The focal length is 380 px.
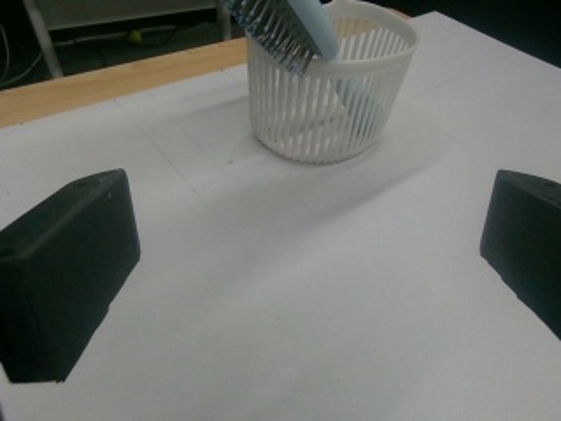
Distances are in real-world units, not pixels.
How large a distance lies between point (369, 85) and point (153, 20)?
2010mm

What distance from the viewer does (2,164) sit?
0.29m

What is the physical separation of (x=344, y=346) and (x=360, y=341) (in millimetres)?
10

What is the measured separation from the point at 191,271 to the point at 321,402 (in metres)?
0.11

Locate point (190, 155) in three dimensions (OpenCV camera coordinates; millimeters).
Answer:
(-75, -46, 319)

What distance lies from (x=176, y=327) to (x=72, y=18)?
1601mm

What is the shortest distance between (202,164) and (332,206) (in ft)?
0.36

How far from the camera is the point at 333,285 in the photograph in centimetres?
24.3

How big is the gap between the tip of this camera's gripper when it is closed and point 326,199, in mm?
191

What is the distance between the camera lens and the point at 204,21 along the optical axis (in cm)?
208.0

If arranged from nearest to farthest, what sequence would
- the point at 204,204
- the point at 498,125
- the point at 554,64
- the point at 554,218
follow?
1. the point at 554,218
2. the point at 204,204
3. the point at 498,125
4. the point at 554,64

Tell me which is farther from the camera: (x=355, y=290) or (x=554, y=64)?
(x=554, y=64)

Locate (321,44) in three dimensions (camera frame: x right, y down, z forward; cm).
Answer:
(2.5, -10.1, 23.1)

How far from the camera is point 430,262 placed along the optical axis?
0.26 m

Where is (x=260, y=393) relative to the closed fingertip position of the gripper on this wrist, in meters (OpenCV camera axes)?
(-0.018, 0.098, 0.086)

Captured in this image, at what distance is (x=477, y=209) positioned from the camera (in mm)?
304

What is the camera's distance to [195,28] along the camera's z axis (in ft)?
6.85

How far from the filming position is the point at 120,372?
0.640ft

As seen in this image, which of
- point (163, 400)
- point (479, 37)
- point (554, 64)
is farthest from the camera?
point (554, 64)

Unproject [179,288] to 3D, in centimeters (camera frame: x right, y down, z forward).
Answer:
(-6.1, 4.7, 23.2)

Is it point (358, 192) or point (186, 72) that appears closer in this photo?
point (358, 192)

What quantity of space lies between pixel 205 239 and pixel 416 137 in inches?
9.06

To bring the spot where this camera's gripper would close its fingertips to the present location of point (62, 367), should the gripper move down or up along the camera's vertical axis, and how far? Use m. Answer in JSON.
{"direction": "down", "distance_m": 0.031}

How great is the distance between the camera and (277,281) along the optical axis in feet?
0.79

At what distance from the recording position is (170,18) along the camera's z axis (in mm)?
1976

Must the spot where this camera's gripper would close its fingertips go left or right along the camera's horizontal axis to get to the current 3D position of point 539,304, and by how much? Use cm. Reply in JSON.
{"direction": "right", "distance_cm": 4.7}
